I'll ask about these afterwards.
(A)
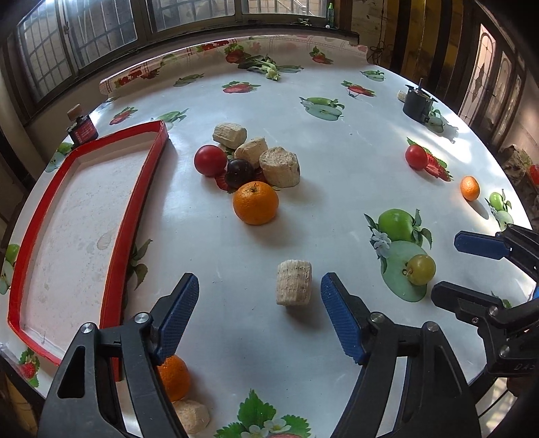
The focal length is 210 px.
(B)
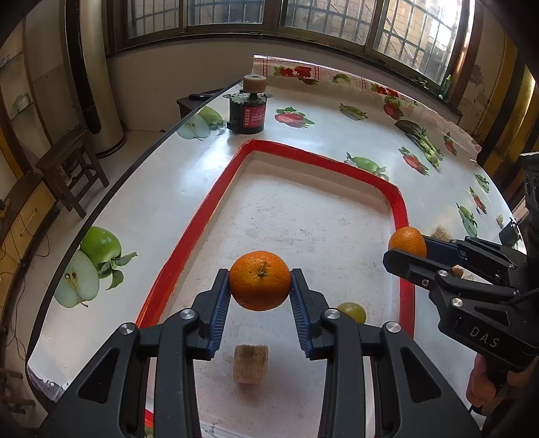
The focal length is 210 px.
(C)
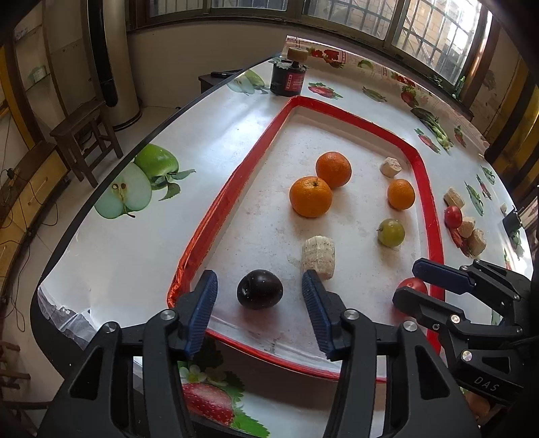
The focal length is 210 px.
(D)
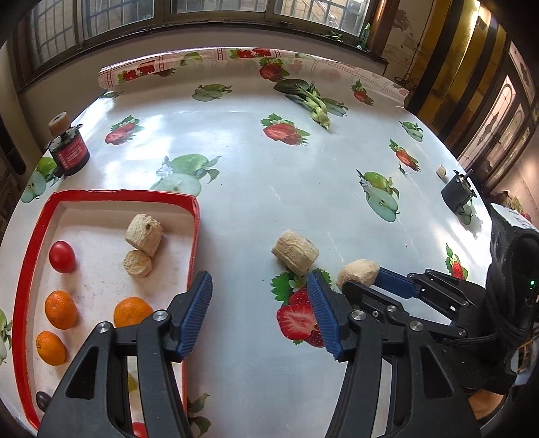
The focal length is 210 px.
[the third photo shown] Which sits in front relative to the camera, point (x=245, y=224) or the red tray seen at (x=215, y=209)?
the red tray seen at (x=215, y=209)
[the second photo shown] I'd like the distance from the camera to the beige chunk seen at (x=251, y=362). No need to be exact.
11 centimeters
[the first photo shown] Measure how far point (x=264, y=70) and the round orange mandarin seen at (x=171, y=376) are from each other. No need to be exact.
53 centimeters
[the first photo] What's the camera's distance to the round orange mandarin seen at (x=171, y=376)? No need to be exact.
9 centimeters
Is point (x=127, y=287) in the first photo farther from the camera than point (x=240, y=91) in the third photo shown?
nope
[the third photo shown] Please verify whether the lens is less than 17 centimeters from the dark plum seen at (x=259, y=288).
yep
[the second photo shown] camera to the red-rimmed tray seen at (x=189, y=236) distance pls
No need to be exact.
16 centimeters
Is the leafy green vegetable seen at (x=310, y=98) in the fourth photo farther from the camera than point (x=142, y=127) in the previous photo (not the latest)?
nope
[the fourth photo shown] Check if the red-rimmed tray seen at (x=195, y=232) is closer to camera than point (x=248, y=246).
yep
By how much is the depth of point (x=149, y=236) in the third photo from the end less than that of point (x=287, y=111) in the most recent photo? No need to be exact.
16 centimeters
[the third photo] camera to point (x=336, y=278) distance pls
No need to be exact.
15 centimeters
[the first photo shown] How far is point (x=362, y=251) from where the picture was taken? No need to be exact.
15 centimeters
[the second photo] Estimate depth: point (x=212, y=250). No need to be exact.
18 centimeters
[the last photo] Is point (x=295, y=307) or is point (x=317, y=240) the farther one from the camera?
point (x=317, y=240)
